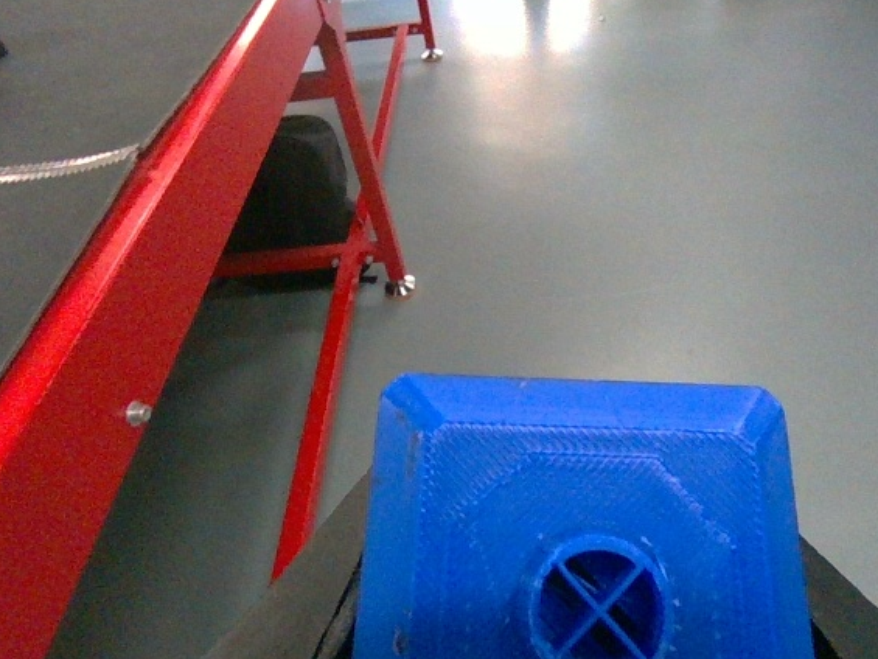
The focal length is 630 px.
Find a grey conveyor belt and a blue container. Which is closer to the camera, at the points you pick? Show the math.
Grey conveyor belt: pixel (106, 95), depth ~ 67.0 cm
Blue container: pixel (564, 527), depth ~ 6.3 cm
Comparison: 6.3 < 67.0
Closer: blue container
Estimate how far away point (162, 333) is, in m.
0.51
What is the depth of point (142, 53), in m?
0.75
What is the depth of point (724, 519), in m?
0.06
